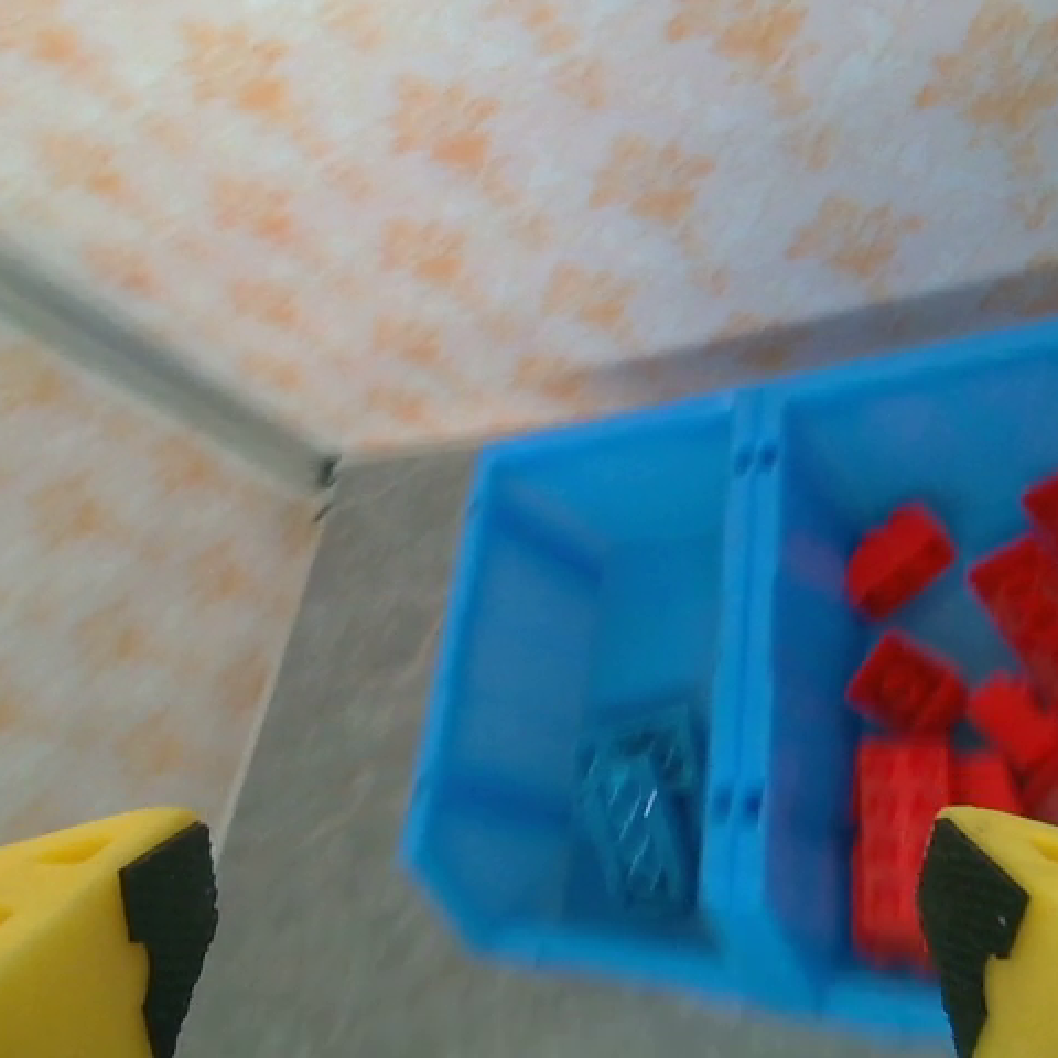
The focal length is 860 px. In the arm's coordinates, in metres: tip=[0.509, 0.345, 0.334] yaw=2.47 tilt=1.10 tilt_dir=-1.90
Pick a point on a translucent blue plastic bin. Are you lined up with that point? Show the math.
Translucent blue plastic bin: at (653, 556)
Where the gripper would land if lowered straight down: (1037, 979)
Gap right in the image ≈ -0.142 m
Gap up in the image ≈ 0.218 m
Image right, in the arm's axes = (cos(yaw), sin(yaw)) = (cos(2.47), sin(2.47)) = (-0.783, 0.622)
Image up, in the arm's axes = (-sin(yaw), cos(yaw)) = (-0.622, -0.783)
Move = gap right × image right + gap up × image up = -0.142 × (-0.783, 0.622) + 0.218 × (-0.622, -0.783) = (-0.024, -0.259) m
Goal = tip + move = (0.509, 0.345) + (-0.024, -0.259) = (0.485, 0.086) m
Distance to move = √((-0.024)² + (-0.259)²) = 0.260 m
Lined up (within 0.02 m)? 0.260 ≥ 0.02, so no
